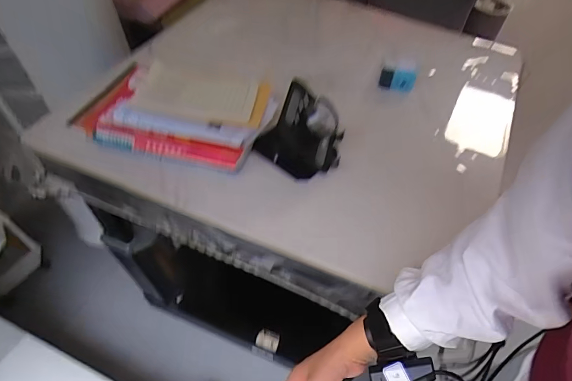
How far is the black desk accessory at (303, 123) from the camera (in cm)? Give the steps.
Edge pixels: (276, 121), (339, 162)
Actual size ≈ 12.8 cm
Size in the image = √((339 - 276)² + (162 - 121)²) = 75 px
Focal length ≈ 370 px
Depth = focal length · actual size / size in the image = 370 · 12.8 / 75 = 63.1 cm
